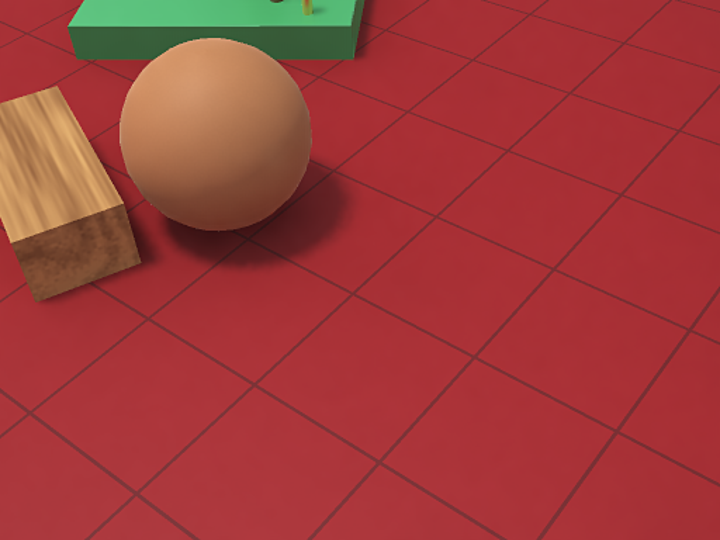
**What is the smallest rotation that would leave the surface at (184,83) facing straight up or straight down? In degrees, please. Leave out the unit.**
23

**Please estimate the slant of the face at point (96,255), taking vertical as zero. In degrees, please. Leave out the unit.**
0

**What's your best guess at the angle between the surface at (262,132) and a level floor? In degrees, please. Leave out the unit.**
63

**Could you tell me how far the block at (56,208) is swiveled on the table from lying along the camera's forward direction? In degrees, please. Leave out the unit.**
25

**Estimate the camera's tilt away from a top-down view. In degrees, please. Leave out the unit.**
47

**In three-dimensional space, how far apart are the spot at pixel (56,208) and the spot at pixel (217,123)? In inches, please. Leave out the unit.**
2.5

